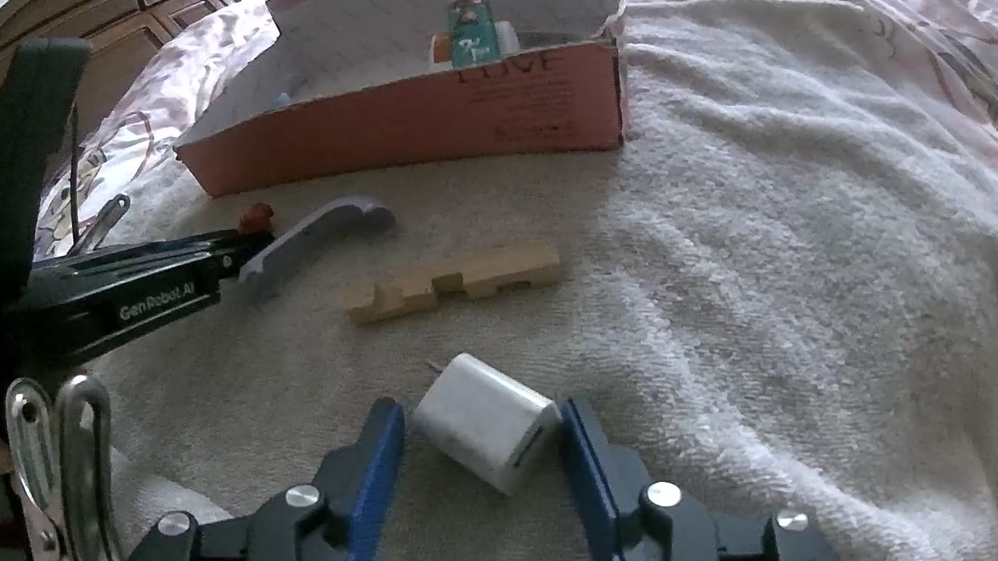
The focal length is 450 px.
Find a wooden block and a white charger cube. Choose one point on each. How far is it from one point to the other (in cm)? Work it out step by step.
Wooden block: pixel (522, 263), depth ≈ 14.7 cm
White charger cube: pixel (486, 421), depth ≈ 10.3 cm
Gap across the image ≈ 4.3 cm
Depth gap = 14.7 - 10.3 = 4.4 cm
Straight-line distance = √(gap across the image² + depth gap²) = √(4.3² + 4.4²) = 6.2 cm
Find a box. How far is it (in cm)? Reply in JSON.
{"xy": [345, 93], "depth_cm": 18.1}
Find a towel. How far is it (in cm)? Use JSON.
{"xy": [800, 302], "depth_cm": 11.7}
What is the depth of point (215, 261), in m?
0.135
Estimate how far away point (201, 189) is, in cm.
29.0
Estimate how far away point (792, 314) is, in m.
0.116
